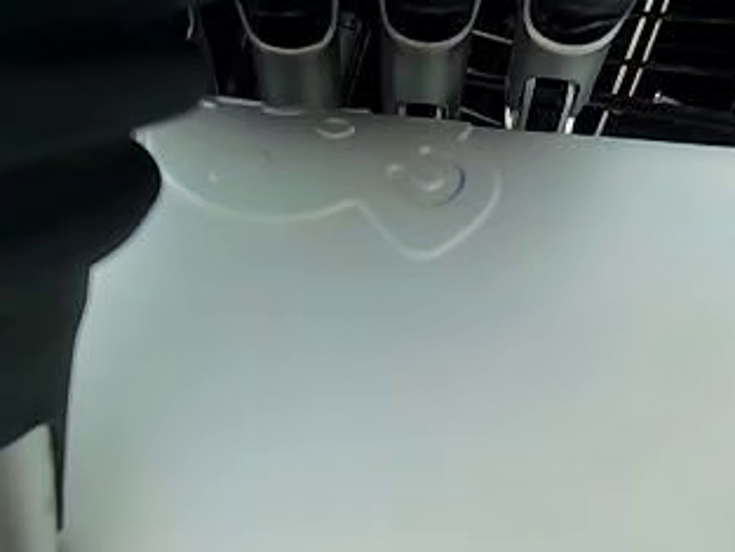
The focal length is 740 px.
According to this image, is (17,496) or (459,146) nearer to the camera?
(17,496)

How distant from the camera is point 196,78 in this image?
0.06 metres

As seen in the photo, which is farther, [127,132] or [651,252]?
[651,252]

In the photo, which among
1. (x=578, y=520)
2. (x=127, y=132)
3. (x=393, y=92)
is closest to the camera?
(x=127, y=132)

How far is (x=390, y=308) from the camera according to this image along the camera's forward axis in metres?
0.09

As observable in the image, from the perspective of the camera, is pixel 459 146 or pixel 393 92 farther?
pixel 393 92

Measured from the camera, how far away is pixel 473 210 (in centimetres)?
9.9

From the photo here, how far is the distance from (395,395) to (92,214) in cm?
4.3

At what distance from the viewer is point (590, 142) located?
109 millimetres

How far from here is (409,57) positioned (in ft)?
0.45

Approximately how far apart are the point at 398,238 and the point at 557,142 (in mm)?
30

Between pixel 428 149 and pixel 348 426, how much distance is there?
0.137ft

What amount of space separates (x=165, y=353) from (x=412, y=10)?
0.07 metres

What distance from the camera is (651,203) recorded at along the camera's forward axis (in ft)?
0.33

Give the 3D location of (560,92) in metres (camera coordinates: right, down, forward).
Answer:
(0.036, -0.034, 0.141)

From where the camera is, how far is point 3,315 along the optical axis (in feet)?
0.20

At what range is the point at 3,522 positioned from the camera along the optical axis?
0.07 metres

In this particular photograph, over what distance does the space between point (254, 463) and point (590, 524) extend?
0.04 metres

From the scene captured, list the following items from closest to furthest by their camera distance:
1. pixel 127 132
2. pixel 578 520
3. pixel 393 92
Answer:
pixel 127 132 < pixel 578 520 < pixel 393 92

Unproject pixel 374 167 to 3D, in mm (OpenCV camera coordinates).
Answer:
(1, -15, 104)

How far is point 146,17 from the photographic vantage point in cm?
5.6

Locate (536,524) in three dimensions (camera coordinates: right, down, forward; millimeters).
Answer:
(20, 30, 87)

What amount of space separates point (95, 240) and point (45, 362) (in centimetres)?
1.4
